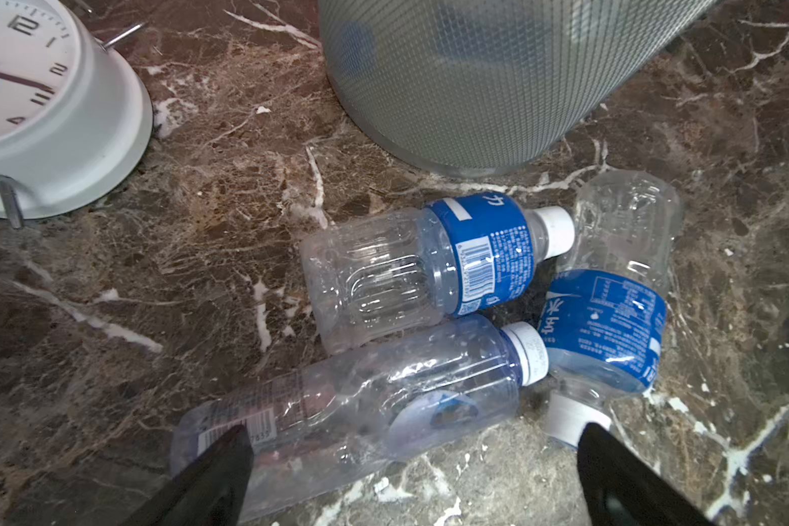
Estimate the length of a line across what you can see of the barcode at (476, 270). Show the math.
True size ~ 2.9 cm
Endpoints: (473, 239), (479, 297)
Size in the image = sqrt((479 - 473)**2 + (297 - 239)**2) = 58 px
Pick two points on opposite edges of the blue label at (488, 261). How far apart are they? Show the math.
True size ~ 5.7 cm
Endpoints: (474, 195), (498, 303)
Size in the image = sqrt((498 - 474)**2 + (303 - 195)**2) = 111 px
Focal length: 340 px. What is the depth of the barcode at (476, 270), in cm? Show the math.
Distance = focal length * true size / size in the image = 340 * 2.9 / 58 = 17.0 cm
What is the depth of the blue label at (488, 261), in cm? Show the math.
Distance = focal length * true size / size in the image = 340 * 5.7 / 111 = 17.5 cm
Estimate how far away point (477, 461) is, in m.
0.205
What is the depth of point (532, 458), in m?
0.212
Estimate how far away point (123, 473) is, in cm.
17.1
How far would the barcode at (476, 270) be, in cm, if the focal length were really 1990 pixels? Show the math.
Distance = focal length * true size / size in the image = 1990 * 2.9 / 58 = 99.5 cm
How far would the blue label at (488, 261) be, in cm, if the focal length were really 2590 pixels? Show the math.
Distance = focal length * true size / size in the image = 2590 * 5.7 / 111 = 133.0 cm
